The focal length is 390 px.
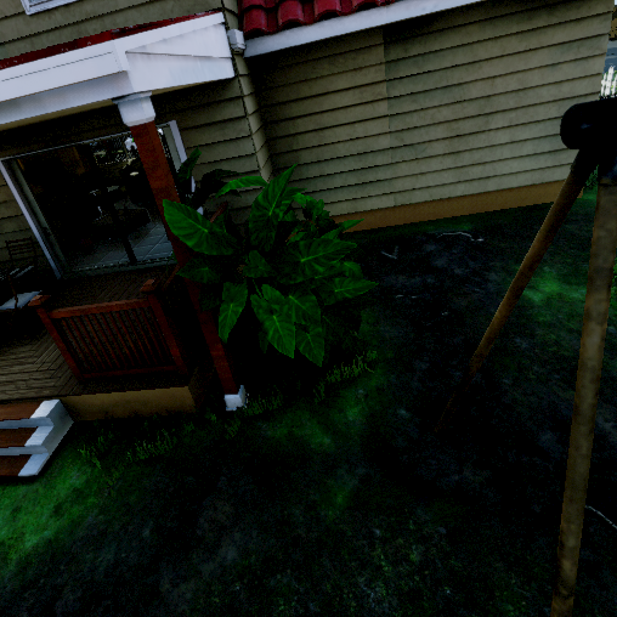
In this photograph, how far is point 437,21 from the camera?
5.32m

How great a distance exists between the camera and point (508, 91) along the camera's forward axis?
582 centimetres

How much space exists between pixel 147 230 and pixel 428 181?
228 inches

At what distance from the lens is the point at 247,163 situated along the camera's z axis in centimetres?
541

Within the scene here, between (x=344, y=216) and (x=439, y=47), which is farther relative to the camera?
(x=344, y=216)

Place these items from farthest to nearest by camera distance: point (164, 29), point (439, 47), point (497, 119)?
point (497, 119), point (439, 47), point (164, 29)

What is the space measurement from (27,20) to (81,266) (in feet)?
12.8

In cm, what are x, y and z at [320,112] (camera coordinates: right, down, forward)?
(17, -315, 601)

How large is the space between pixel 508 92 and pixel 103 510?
7236mm

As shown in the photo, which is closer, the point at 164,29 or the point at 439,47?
the point at 164,29

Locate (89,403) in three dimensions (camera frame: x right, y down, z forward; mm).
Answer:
(-2270, 967, 3926)

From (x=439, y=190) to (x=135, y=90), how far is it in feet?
18.2

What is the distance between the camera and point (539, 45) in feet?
18.0

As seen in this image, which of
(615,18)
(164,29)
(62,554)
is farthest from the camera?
(615,18)

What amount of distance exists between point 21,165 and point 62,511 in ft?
37.0

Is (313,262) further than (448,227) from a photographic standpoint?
No

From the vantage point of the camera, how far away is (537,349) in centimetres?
396

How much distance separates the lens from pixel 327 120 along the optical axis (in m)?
6.07

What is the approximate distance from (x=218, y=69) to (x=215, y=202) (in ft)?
6.61

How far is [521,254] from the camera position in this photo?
5.47 m

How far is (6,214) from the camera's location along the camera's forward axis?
593cm

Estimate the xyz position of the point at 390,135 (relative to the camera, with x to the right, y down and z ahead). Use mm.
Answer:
(1300, -2815, 6181)

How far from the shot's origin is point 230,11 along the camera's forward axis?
4712 millimetres
